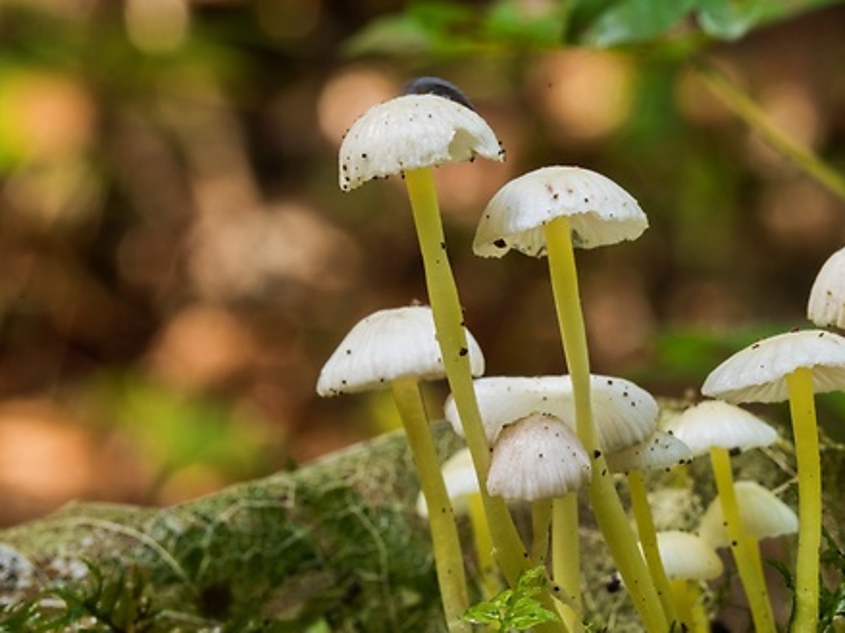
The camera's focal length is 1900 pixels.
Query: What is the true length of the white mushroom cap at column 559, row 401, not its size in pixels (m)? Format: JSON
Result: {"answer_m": 0.017}
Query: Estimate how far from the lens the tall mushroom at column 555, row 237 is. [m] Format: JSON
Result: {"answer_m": 0.148}
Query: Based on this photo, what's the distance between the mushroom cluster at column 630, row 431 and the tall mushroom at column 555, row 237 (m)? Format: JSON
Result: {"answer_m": 0.016}
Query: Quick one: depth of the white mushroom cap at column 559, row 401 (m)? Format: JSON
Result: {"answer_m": 0.154}
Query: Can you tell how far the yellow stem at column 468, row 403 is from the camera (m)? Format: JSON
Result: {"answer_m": 0.146}
